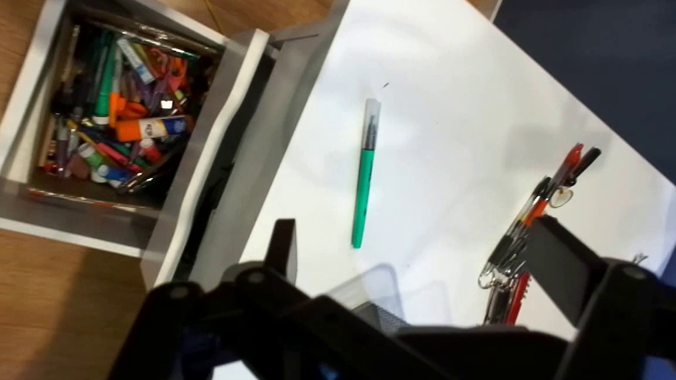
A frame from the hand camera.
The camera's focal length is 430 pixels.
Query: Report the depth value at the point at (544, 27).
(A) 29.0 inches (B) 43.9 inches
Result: (B)
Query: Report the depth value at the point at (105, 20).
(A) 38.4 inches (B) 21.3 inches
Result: (B)
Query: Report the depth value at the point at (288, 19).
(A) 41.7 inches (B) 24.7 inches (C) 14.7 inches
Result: (A)
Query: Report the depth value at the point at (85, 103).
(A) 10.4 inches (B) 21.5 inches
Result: (B)
